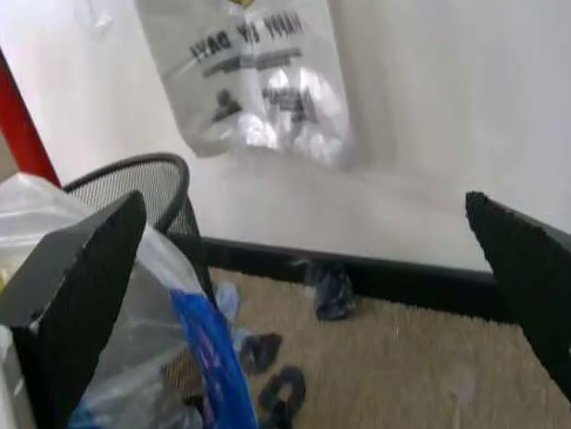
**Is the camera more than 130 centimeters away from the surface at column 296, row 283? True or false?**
False.

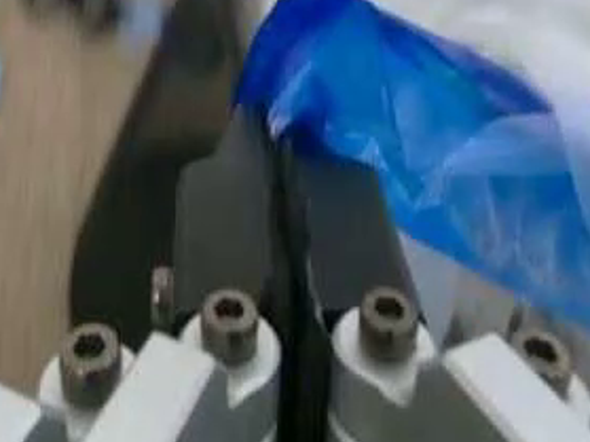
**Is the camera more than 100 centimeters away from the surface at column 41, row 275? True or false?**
False.

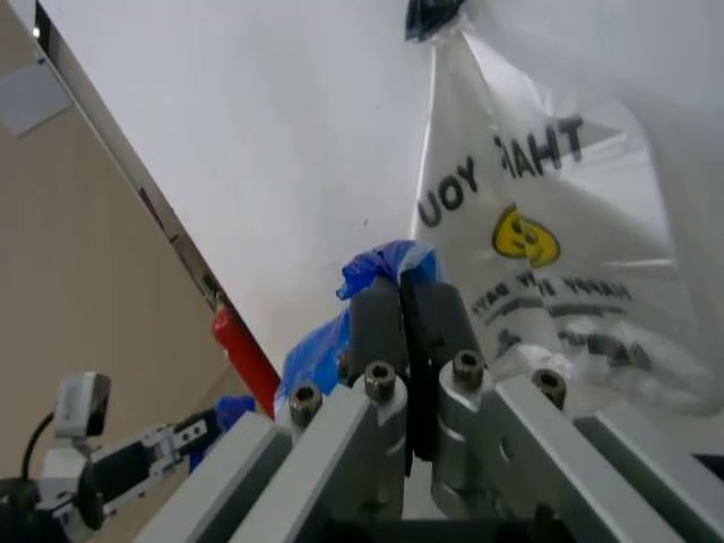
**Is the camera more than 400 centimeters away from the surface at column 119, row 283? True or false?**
False.

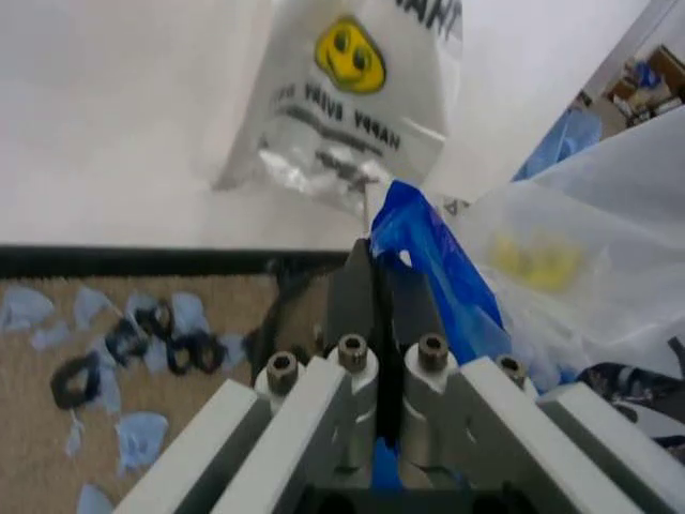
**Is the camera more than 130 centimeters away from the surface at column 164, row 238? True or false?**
False.

